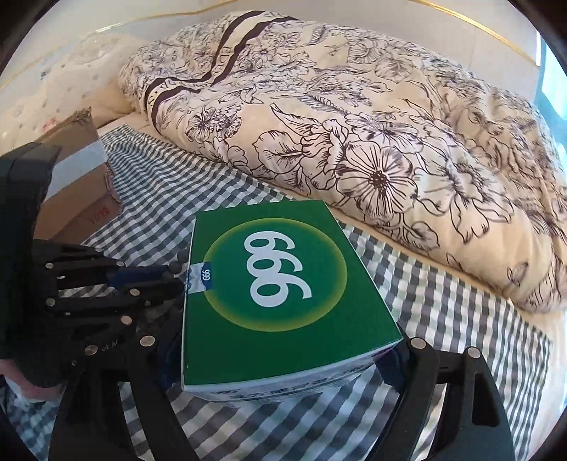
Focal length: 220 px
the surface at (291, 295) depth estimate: 8 cm
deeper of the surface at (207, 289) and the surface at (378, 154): the surface at (378, 154)
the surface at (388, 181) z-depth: 20 cm
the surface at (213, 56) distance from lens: 50 cm
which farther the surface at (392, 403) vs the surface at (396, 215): the surface at (396, 215)
